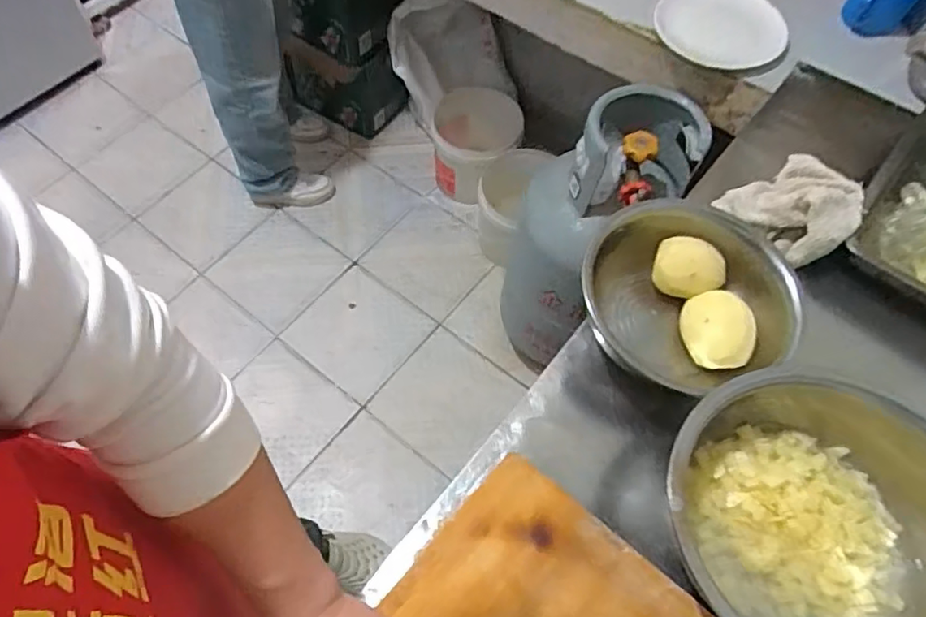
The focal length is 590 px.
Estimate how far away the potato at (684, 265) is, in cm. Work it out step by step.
Edge pixels: (651, 269), (726, 269)
Physical size ≈ 8.3 cm
Apparent size = 726 - 651 = 75 px
Depth = focal length · physical size / apparent size = 590 · 8.3 / 75 = 65.3 cm
